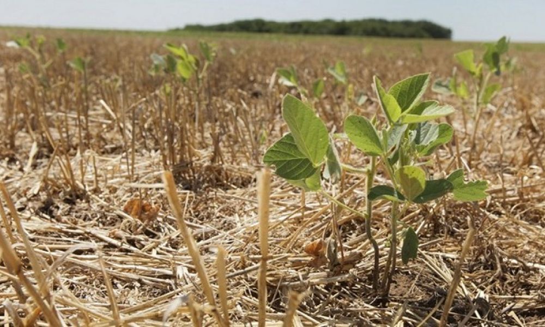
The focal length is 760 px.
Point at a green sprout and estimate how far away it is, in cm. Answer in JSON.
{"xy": [382, 151], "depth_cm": 57.9}
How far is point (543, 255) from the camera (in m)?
0.719
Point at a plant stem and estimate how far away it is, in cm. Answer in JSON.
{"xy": [368, 222], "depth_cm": 62.5}
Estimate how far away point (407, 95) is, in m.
0.603
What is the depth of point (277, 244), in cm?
72.3
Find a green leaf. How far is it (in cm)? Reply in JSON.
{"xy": [306, 129], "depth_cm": 56.4}
